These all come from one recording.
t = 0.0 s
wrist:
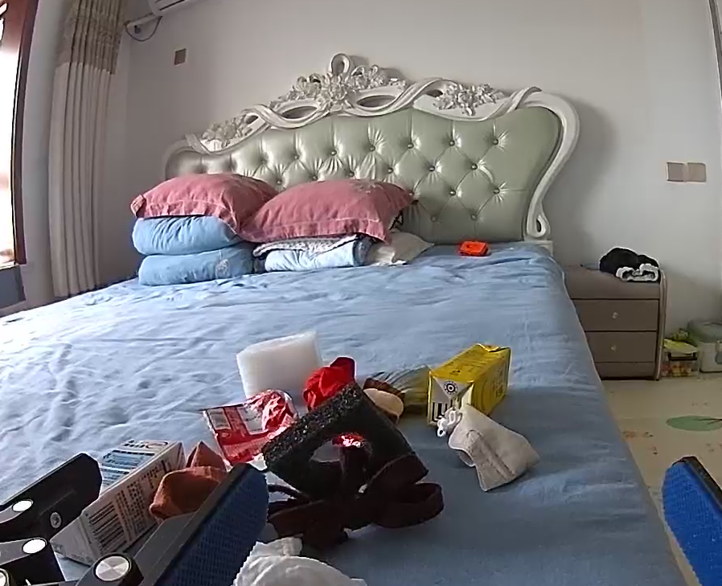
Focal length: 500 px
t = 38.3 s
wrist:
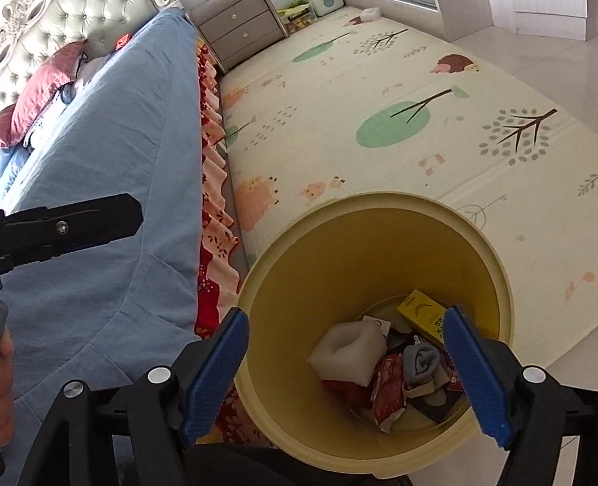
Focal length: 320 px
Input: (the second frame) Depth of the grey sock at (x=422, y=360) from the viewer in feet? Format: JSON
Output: {"value_ft": 1.4}
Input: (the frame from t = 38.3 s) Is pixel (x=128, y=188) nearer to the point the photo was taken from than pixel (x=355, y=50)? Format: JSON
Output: {"value": true}
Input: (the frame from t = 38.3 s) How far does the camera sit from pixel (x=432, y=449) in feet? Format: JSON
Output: {"value_ft": 0.7}
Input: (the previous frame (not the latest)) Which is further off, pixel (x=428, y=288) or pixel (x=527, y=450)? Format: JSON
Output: {"value": "pixel (x=428, y=288)"}
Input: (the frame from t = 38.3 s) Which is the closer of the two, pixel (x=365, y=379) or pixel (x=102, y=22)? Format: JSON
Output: {"value": "pixel (x=365, y=379)"}
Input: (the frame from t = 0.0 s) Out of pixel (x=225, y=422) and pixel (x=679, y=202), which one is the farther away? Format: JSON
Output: {"value": "pixel (x=679, y=202)"}
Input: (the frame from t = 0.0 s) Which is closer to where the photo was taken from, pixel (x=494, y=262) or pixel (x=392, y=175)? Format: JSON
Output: {"value": "pixel (x=494, y=262)"}
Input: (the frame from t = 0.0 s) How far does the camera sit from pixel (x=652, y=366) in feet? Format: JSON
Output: {"value_ft": 5.6}
